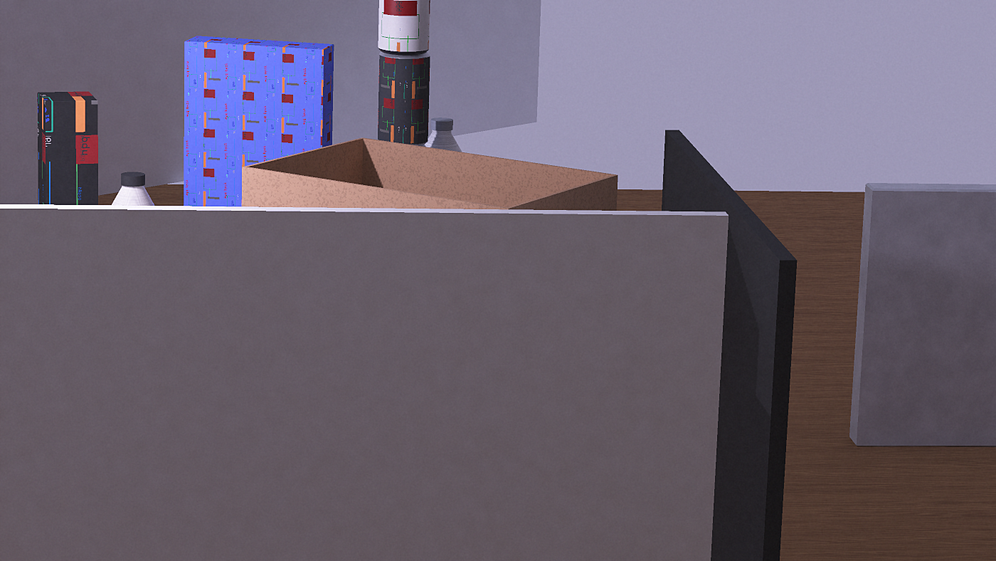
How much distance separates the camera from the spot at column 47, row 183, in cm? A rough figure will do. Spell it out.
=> three hundred fifty-one centimetres
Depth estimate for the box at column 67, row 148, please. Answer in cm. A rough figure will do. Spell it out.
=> three hundred fifty centimetres
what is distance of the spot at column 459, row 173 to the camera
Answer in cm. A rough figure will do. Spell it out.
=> three hundred forty-nine centimetres
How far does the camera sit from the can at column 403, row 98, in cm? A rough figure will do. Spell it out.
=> three hundred fifty-five centimetres
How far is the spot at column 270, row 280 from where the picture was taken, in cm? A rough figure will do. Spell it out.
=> two hundred ninety-six centimetres
